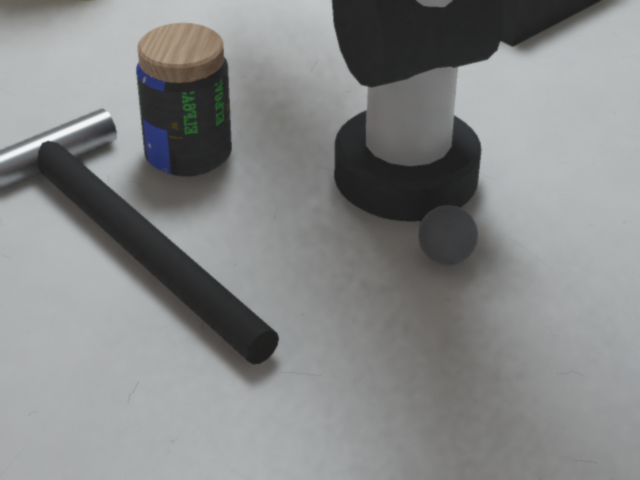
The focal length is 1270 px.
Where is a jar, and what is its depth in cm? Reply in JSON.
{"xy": [184, 99], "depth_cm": 87.9}
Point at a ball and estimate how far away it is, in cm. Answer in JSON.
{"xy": [448, 235], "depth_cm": 82.7}
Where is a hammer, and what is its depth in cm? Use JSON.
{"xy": [134, 228], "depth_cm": 84.3}
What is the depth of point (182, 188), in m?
0.918
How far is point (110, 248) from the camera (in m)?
0.865
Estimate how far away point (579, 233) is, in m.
0.881
